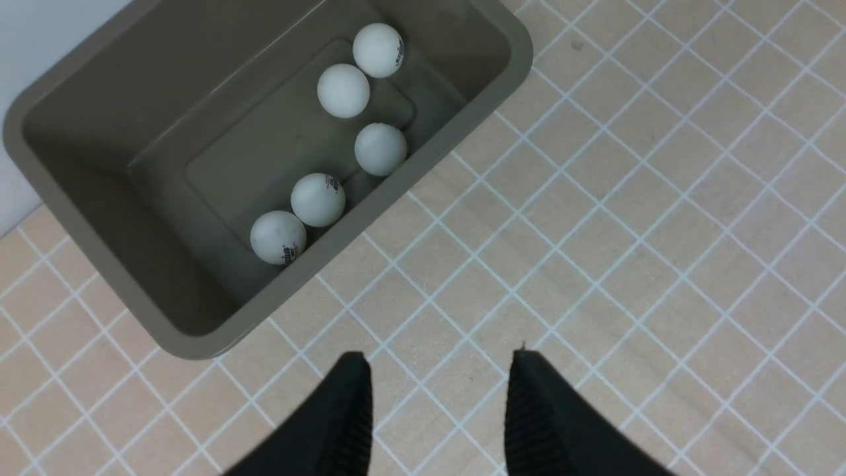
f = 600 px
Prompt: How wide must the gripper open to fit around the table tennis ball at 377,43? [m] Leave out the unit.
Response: 0.039

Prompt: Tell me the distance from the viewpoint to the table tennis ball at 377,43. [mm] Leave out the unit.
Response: 451

